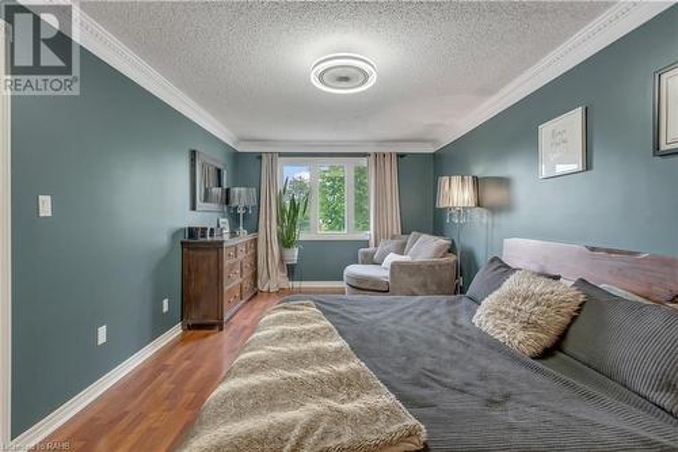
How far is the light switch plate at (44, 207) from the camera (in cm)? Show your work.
Endpoints: (44, 194), (45, 217)
Real span ≈ 12.3 cm
Span in the image = √((45 − 44)² + (217 − 194)²) = 23 px
Focal length ≈ 330 px
Distance = focal length × real span / span in the image = 330 × 12.3 / 23 = 176.5 cm
